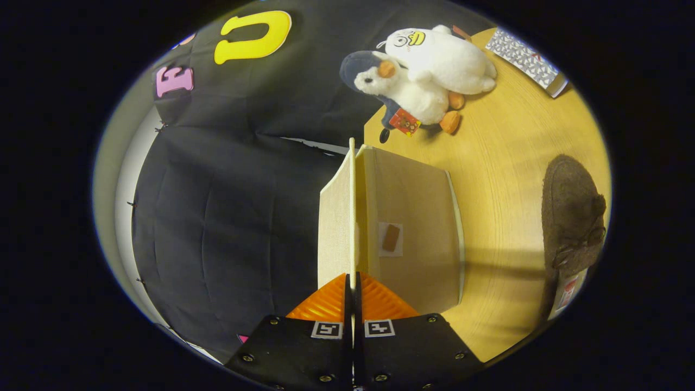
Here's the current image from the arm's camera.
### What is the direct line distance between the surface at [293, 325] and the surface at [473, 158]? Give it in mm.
Around 321 mm.

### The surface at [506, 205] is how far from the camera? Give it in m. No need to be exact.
Around 0.18 m.

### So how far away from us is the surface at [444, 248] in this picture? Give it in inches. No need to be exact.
Around 8 in.

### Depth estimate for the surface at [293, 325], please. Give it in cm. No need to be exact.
Around 6 cm.

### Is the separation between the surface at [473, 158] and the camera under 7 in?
No.

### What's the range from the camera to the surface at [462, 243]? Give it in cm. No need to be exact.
Around 24 cm.

